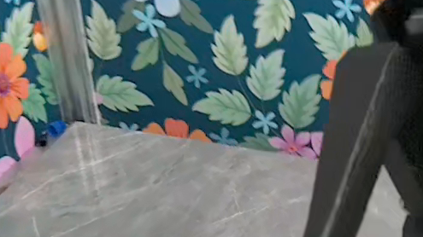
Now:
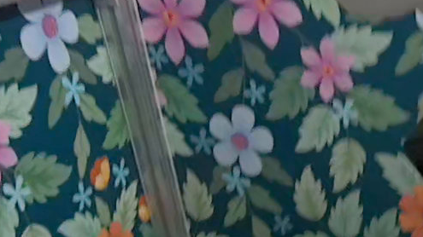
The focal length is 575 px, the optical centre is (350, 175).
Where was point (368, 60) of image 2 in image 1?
out of view
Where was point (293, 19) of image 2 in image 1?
out of view
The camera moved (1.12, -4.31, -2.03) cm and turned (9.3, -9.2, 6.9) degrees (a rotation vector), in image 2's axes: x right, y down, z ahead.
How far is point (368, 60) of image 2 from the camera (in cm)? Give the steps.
Match in image 1: out of view, so can't triangulate
Depth by eye: about 66.5 cm
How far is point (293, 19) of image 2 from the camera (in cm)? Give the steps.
Match in image 1: out of view, so can't triangulate
Depth by eye: about 66.4 cm
